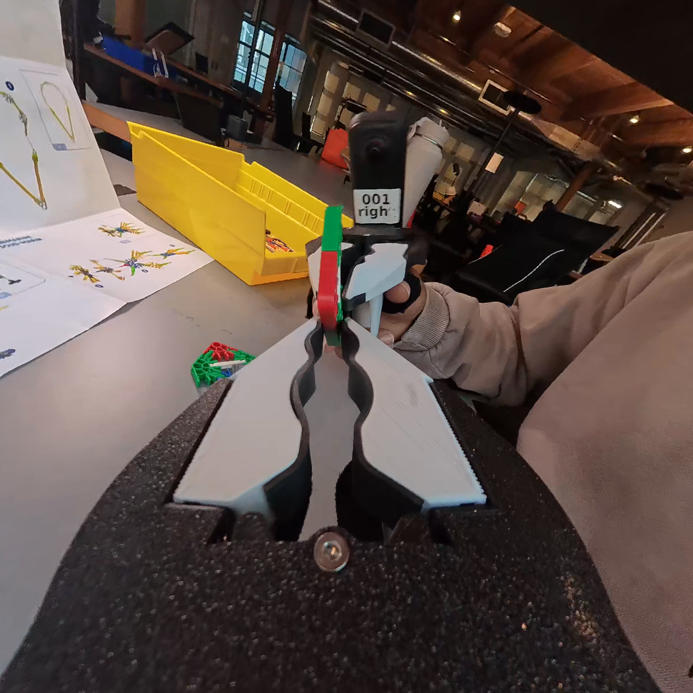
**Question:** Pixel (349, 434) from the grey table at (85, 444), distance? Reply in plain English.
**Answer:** I'd say 7.4 inches.

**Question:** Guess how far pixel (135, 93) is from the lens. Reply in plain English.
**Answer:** Maybe 102.8 inches.

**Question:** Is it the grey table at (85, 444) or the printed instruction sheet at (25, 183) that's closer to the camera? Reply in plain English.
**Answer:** Looks like the grey table.

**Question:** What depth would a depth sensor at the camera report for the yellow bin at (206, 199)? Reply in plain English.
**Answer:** Its depth is about 15.8 inches.

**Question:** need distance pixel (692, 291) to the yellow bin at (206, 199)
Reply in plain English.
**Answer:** Roughly 19.7 inches in a straight line.

